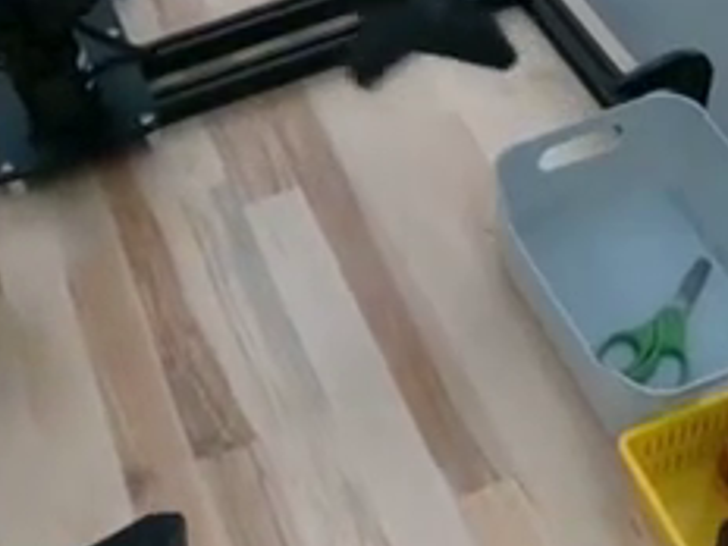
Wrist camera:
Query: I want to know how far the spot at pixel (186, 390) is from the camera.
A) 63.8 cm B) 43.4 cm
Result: A
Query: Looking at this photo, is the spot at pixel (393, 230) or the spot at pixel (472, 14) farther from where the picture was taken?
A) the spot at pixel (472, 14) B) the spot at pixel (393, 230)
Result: B
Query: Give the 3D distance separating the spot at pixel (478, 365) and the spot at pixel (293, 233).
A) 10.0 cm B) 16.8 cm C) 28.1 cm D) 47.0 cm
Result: B
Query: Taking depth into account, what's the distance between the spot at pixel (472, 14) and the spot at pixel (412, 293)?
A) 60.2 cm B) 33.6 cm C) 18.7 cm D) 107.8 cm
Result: C
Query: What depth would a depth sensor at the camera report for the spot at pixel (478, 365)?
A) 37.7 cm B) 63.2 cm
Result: B
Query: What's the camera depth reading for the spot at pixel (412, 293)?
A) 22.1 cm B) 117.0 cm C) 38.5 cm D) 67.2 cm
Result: D
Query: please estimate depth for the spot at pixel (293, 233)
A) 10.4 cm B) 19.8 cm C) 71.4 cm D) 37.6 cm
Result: C
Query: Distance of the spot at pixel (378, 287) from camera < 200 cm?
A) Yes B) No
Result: A
